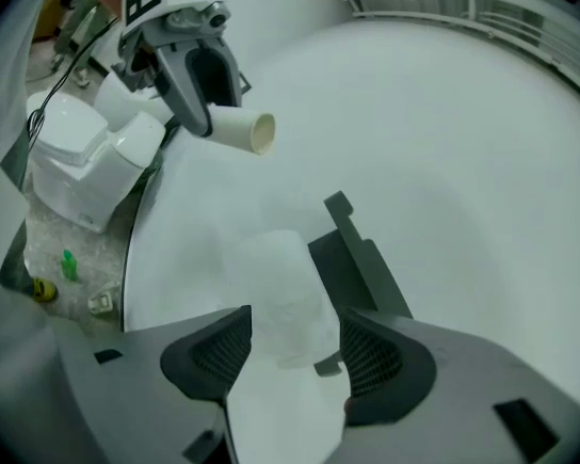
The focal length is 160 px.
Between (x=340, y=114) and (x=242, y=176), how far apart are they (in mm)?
286

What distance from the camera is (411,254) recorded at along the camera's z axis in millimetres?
178

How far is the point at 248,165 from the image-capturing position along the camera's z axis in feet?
1.296

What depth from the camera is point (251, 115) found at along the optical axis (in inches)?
4.99

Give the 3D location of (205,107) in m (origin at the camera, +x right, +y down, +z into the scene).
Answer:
(-0.087, -0.127, 0.128)

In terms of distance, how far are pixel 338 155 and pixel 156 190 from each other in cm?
100.4

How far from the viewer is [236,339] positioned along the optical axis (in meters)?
0.081

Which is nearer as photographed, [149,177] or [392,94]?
[392,94]

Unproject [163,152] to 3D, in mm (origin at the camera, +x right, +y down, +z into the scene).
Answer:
(-1124, -698, 1119)

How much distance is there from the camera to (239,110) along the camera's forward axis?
0.132 m

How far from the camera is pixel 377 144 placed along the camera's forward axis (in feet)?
0.816

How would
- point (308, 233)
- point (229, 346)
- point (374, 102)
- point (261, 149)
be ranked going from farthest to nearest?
point (374, 102) → point (308, 233) → point (261, 149) → point (229, 346)

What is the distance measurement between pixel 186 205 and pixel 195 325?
538 millimetres

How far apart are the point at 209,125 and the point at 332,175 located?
0.207 meters

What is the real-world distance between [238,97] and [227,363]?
25.9 cm

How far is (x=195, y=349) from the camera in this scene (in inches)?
1.95

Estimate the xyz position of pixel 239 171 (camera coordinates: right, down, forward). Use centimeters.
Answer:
(-13.7, -16.3, 40.6)

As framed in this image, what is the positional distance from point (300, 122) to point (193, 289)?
492 mm

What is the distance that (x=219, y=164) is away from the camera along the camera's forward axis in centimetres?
47.9

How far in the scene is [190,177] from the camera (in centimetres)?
55.8

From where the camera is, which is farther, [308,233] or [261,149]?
[308,233]

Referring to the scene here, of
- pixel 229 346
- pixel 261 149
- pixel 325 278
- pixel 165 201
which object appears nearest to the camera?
pixel 229 346

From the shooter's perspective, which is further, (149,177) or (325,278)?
(149,177)
